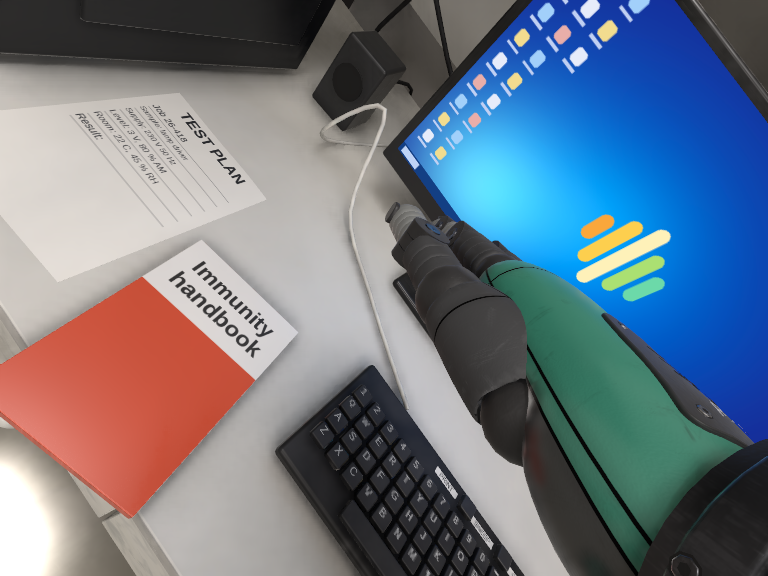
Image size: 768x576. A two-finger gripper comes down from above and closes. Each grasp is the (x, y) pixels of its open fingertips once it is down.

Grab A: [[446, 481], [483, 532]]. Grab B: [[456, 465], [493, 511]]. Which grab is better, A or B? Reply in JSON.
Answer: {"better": "A", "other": "misses"}

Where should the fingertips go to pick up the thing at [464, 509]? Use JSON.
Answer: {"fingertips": [[452, 490], [477, 524]]}

